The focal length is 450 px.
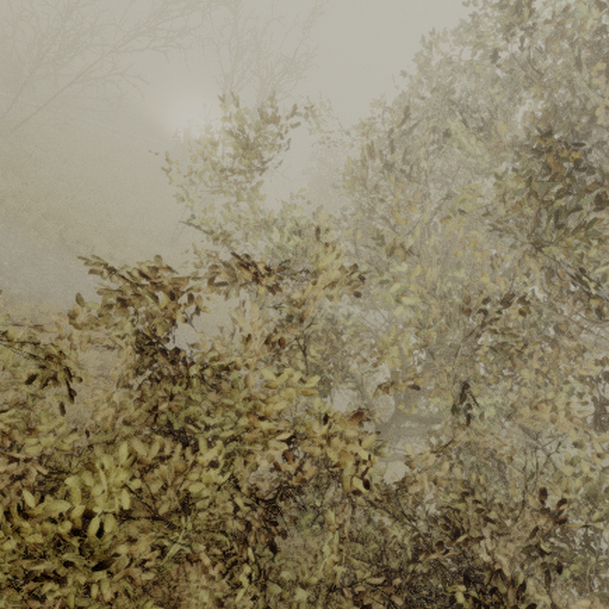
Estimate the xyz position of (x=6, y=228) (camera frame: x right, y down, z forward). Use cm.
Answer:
(-805, -205, 1351)

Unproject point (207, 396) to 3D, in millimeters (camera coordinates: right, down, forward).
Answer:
(-796, 792, 3933)

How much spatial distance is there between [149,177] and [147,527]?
24708 mm

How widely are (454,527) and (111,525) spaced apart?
3.14m

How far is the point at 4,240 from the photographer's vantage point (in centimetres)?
1303

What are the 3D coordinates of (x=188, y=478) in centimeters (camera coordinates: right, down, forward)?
(-66, 102, 271)

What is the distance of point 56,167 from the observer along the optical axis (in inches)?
728

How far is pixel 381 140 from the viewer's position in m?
8.68

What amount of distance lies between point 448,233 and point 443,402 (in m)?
2.43

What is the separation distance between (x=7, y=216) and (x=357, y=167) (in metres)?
10.2

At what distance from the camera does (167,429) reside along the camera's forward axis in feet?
14.1

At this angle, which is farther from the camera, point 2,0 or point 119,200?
point 2,0

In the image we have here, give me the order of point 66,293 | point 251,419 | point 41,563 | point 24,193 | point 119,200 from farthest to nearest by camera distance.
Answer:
point 119,200 > point 24,193 > point 66,293 > point 251,419 > point 41,563

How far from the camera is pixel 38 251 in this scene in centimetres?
1362

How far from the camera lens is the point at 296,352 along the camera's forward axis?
4.90 meters

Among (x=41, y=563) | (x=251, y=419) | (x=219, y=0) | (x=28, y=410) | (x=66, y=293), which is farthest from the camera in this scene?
(x=219, y=0)

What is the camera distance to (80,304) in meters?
4.35

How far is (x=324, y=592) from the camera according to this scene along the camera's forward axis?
5.11 meters

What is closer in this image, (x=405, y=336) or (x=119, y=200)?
(x=405, y=336)

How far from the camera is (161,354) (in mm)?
4054

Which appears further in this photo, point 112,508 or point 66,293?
point 66,293

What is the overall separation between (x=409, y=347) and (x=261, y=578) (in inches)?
113
